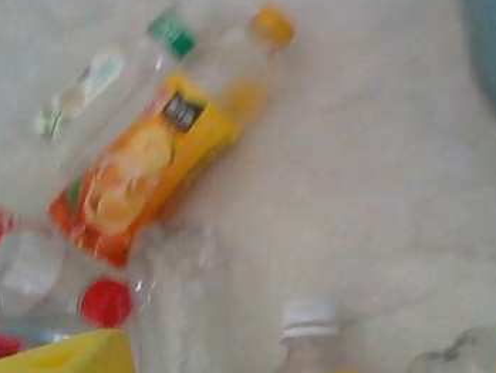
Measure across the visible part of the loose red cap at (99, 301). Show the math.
Actual size ≈ 3.0 cm
Edges: (80, 301), (131, 301)
Size in pixels = 131 − 80 = 51 px
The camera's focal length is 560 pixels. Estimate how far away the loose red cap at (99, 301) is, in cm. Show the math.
Distance from the camera = focal length × actual size / size in pixels = 560 × 3.0 / 51 = 32.9 cm
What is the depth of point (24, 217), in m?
0.431
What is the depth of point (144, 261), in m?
0.353
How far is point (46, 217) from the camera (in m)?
0.425
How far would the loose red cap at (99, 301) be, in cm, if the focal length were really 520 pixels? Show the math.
Distance from the camera = focal length × actual size / size in pixels = 520 × 3.0 / 51 = 30.6 cm
